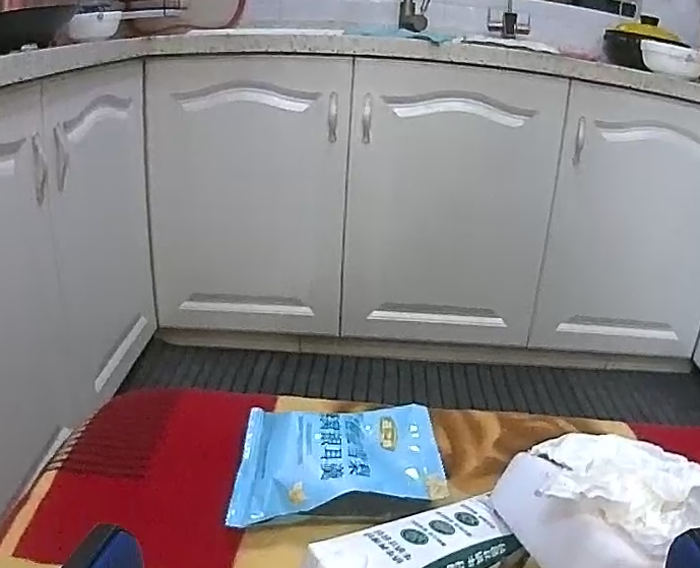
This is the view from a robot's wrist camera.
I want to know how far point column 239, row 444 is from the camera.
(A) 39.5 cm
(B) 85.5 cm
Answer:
(A) 39.5 cm
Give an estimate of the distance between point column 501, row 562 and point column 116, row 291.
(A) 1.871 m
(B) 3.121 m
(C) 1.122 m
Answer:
(C) 1.122 m
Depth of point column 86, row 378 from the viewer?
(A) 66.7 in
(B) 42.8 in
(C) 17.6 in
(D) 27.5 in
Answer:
(B) 42.8 in
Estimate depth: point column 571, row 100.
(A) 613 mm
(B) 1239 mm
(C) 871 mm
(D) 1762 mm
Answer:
(B) 1239 mm
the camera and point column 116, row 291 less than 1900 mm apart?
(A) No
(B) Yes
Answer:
(B) Yes
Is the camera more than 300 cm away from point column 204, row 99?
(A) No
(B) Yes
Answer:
(A) No
